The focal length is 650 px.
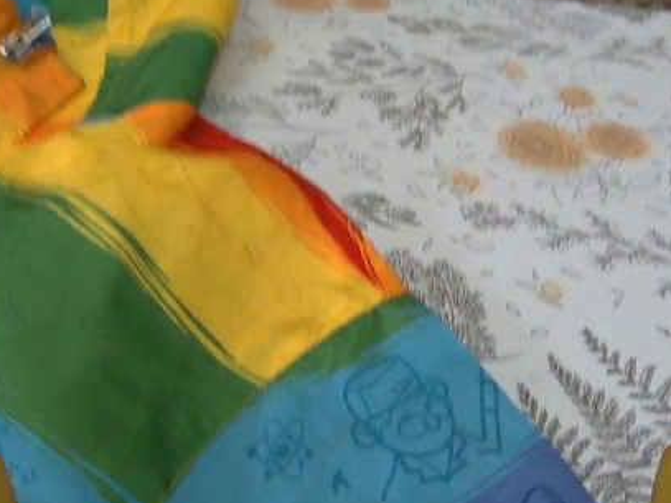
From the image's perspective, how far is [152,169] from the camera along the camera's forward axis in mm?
219

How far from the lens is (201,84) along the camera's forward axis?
0.28 m

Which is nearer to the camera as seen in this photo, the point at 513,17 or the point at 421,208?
the point at 421,208

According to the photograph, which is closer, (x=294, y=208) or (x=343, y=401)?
(x=343, y=401)

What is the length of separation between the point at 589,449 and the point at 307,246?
114 mm

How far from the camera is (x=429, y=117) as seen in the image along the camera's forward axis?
0.32 meters

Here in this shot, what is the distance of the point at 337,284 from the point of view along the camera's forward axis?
0.23 m

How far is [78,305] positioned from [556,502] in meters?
0.15

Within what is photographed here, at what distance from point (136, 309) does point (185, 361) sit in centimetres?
2.2

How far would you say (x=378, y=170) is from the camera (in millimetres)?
284

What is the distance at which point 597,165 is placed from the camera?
30.2 cm

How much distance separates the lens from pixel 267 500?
0.573 feet

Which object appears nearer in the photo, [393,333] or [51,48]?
[393,333]

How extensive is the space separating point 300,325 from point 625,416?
109mm

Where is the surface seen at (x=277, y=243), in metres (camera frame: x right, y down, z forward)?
(-0.021, -0.003, 0.231)

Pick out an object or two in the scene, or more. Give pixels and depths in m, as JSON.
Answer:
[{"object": "slider", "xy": [25, 35], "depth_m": 0.277}, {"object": "collar", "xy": [42, 89], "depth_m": 0.277}]

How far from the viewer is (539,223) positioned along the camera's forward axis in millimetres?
270

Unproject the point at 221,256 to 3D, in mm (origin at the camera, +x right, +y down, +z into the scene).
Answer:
(-39, 2, 217)
